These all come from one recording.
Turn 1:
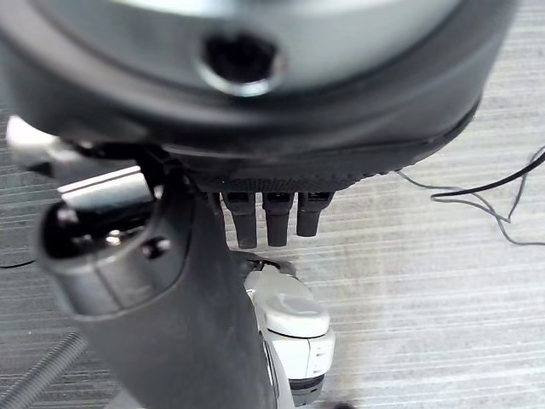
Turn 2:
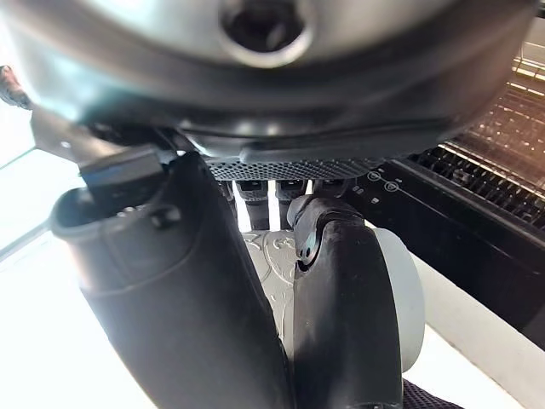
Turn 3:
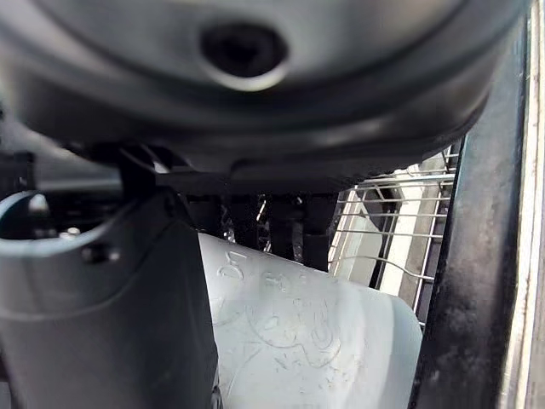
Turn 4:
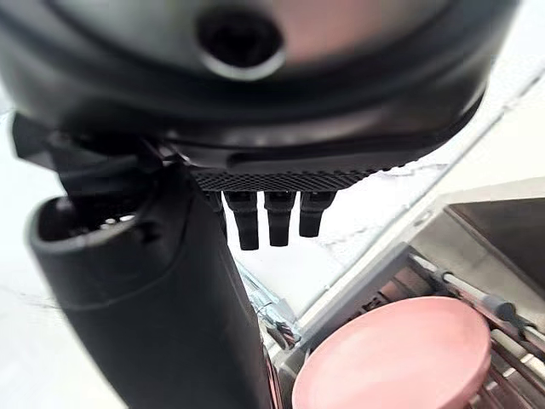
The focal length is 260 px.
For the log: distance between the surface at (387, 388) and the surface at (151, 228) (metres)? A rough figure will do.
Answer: about 0.28 meters
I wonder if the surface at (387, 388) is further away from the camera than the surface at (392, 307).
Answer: nope
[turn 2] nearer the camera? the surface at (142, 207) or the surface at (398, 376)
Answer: the surface at (142, 207)
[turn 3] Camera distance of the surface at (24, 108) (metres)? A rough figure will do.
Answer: about 0.05 meters
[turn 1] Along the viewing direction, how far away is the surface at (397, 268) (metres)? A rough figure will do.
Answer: about 0.60 meters
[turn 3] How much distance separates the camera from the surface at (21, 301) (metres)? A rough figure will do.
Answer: about 0.04 meters
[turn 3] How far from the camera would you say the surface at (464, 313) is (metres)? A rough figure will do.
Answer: about 0.10 meters
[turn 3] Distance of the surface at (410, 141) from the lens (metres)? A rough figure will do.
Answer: about 0.06 meters
